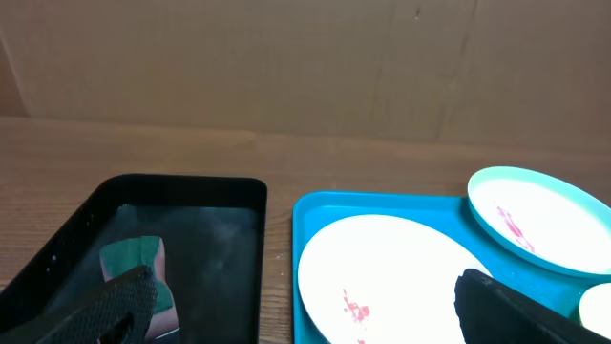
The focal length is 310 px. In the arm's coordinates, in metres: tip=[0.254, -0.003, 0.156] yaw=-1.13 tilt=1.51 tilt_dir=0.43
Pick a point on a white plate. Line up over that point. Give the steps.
White plate: at (383, 266)
Going straight down, the gripper lands: below the picture
Offset right in the picture ≈ 0.095 m
Offset up in the picture ≈ 0.163 m
Picture right, in the arm's axes = (cos(yaw), sin(yaw)) = (cos(-1.13), sin(-1.13)) = (0.427, -0.904)
Picture up, in the arm's axes = (-sin(yaw), cos(yaw)) = (0.904, 0.427)
Move = offset right × picture right + offset up × picture up = 0.095 × (0.427, -0.904) + 0.163 × (0.904, 0.427) = (0.188, -0.016) m
Target = tip + move = (0.254, -0.003) + (0.188, -0.016) = (0.442, -0.019) m
Distance to move = √(0.188² + (-0.016)²) = 0.189 m
Lined up before moving (within 0.02 m)? 0.189 ≥ 0.02, so no
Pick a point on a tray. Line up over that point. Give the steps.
Tray: at (555, 290)
Going straight down, the gripper lands: below the picture
Offset right in the picture ≈ 0.270 m
Offset up in the picture ≈ 0.147 m
Picture right, in the arm's axes = (cos(yaw), sin(yaw)) = (cos(-1.13), sin(-1.13)) = (0.427, -0.904)
Picture up, in the arm's axes = (-sin(yaw), cos(yaw)) = (0.904, 0.427)
Move = offset right × picture right + offset up × picture up = 0.270 × (0.427, -0.904) + 0.147 × (0.904, 0.427) = (0.248, -0.181) m
Target = tip + move = (0.254, -0.003) + (0.248, -0.181) = (0.502, -0.184) m
Distance to move = √(0.248² + (-0.181)²) = 0.307 m
Lined up before moving (within 0.02 m)? 0.307 ≥ 0.02, so no
